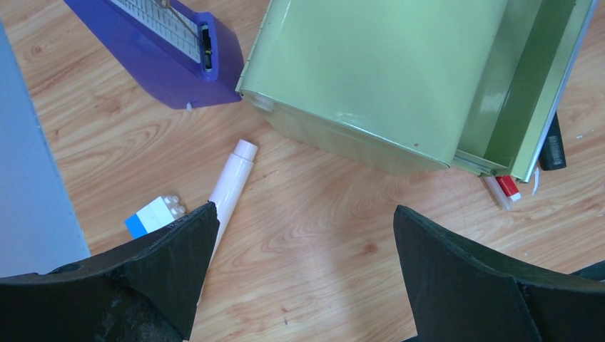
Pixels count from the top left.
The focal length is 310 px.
How much distance separates the camera from the white pen at [232, 182]?
Close to 0.370 metres.
how far away is the white pen at [232, 182] from the spot at [369, 304]
Estimated: 0.222 metres.
Not the pixel distance, the real one: how far is the spot at [438, 112] from the spot at [367, 256]?
Just about 0.227 metres.
Figure out whether the spot at [438, 112] or the spot at [65, 65] is nearer the camera.
The spot at [438, 112] is nearer the lens.
Could you figure out which of the spot at [90, 271] and the spot at [369, 304] is farther away?
The spot at [369, 304].
the depth at the spot at [67, 187]?
Estimated at 0.421 metres.
does the spot at [367, 256] sit further than 0.3 metres away from the lens
Reply YES or NO.
YES
distance from camera to the spot at [327, 311]?
It's roughly 0.377 metres from the lens.
